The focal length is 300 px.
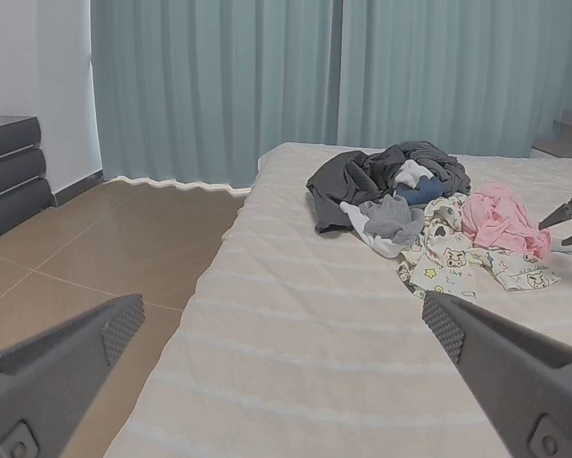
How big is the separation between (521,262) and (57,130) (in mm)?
2144

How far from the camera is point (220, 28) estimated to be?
140.9 cm

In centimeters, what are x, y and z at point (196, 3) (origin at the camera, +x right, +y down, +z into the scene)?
(-51.8, -124.1, 133.8)

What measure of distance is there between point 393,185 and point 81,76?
1924mm

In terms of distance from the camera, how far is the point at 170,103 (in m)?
1.659

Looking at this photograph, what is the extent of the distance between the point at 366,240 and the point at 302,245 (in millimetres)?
139

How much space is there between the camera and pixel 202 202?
1775 millimetres

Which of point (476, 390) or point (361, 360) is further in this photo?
point (361, 360)

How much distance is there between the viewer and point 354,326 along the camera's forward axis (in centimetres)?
46.2

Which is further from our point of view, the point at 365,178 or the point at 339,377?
the point at 365,178

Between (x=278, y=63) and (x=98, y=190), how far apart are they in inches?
57.17

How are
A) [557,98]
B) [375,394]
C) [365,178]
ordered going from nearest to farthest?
[375,394], [365,178], [557,98]

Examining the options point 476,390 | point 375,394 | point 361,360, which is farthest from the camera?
point 361,360

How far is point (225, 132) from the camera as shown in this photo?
5.662 feet

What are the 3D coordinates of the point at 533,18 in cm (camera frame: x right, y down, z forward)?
(150.2, -112.4, 115.7)

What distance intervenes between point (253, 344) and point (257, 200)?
49.7cm

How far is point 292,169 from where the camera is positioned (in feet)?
3.596

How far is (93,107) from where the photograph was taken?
1678mm

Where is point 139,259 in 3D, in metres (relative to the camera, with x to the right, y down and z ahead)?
(-0.627, 0.154, 1.251)

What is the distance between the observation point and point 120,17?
4.547 ft

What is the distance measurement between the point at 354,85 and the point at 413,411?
1.534 m

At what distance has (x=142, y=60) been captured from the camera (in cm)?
152.7
